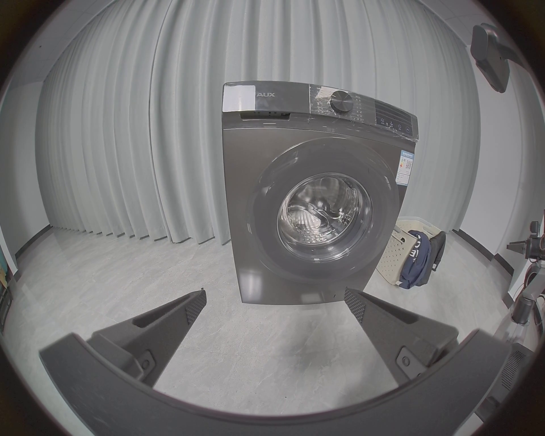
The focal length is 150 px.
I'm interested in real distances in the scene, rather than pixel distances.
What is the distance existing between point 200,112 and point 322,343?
1321 millimetres

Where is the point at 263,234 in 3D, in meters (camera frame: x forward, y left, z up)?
(0.432, 0.025, -0.050)

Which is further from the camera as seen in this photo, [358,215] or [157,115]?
[157,115]

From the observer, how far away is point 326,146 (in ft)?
1.057

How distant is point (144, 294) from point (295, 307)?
826mm

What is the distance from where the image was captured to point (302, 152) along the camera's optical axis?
12.96 inches

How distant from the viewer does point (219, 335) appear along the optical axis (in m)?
0.493

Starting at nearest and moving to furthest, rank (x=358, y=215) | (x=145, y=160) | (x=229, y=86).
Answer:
1. (x=229, y=86)
2. (x=358, y=215)
3. (x=145, y=160)

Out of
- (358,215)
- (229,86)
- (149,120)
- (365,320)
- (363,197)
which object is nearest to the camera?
(365,320)

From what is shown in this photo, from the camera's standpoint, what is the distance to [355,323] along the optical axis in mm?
535

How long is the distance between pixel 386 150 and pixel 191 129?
0.988 m

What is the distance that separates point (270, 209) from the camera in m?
0.401

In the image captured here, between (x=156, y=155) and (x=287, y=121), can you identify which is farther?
(x=156, y=155)

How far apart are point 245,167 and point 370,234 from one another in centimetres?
43.9

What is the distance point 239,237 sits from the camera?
0.466m

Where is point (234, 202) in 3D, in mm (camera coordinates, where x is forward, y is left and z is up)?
(418, 109, 43)

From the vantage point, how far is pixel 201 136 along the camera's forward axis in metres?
0.786

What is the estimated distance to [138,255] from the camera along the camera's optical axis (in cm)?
87.6

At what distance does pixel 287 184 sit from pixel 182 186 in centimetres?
81.4

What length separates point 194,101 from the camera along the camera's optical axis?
0.684 m

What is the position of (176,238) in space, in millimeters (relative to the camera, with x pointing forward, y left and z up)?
(1015, 742, -161)

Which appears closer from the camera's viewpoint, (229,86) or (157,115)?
(229,86)

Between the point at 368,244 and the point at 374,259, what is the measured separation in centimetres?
14.0
